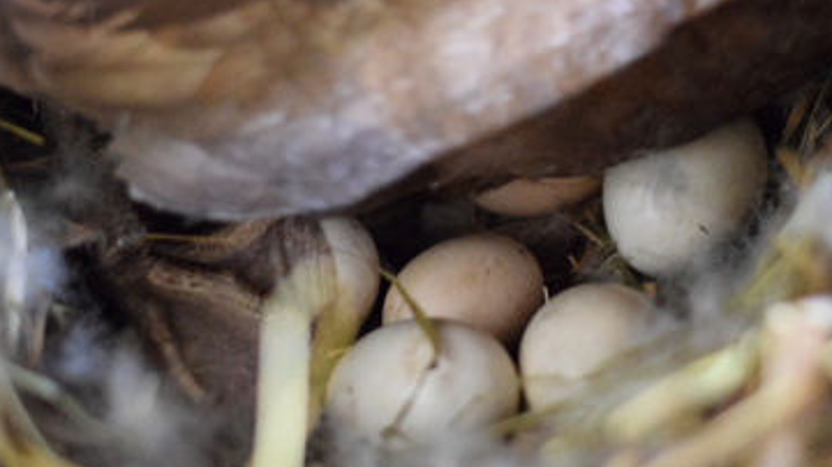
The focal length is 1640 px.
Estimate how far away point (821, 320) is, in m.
0.39
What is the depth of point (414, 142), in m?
0.45
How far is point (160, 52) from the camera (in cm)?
43.9
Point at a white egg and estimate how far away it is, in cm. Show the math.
Pixel: (421, 382)
Opposite edges: (329, 391), (516, 373)
Apparent span = sqrt((516 - 329)**2 + (391 - 373)**2) = 188 px
Actual span ~ 5.4 cm
Distance = focal length * actual span / apparent span = 1640 * 5.4 / 188 = 47.1 cm
